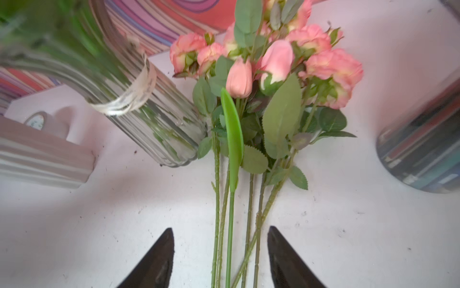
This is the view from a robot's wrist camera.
What's the horizontal offset of the vase at (61, 39) from the tool tip in this view (cm)? 10.2 cm left
From the fingertips, how would one move along the gripper's axes to arrive at the tulip at (238, 86) (cm)? 1.9 cm right, 5.8 cm up, 14.7 cm forward
What's the lateral misalignment of the green leaf at (297, 177) relative to the jaws (cm)? 9.5 cm right
How big a vertical shift, in the end effector's frame, aims the gripper at the vase at (61, 39) (cm)? 9.7 cm up
How much farther forward along the gripper's axis is the vase at (61, 39) than the fingertips (cm)? 5.4 cm
